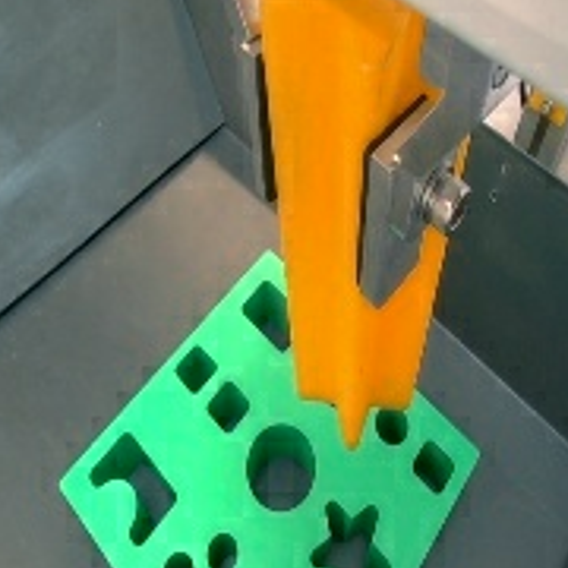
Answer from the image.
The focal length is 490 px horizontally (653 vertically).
i need the depth for the surface at (39, 449)
[A] 435 mm
[B] 883 mm
=> [A]
Tell me which of the surface at (121, 528) and the surface at (364, 29) sits nearer to the lens.
[A] the surface at (121, 528)
[B] the surface at (364, 29)
=> [B]
The surface at (52, 386) and the surface at (247, 153): which is further from the camera?
[A] the surface at (247, 153)
[B] the surface at (52, 386)
=> [A]
The surface at (534, 541) vs the surface at (137, 257), which is nearer the lens?
[A] the surface at (137, 257)
[B] the surface at (534, 541)
=> [B]
Between the surface at (364, 29) and the surface at (534, 541), how far is it?
[A] 392 mm
[B] 266 mm
[C] 181 mm
[D] 123 mm
=> [A]
Report the point-to-point distance between the surface at (137, 257) and the surface at (247, 153).
[A] 401 mm
[B] 256 mm
[C] 163 mm
[D] 104 mm
=> [C]
Can you measure the surface at (39, 449) to the surface at (52, 386)?
[A] 47 mm
[B] 22 mm
[C] 10 mm
=> [A]
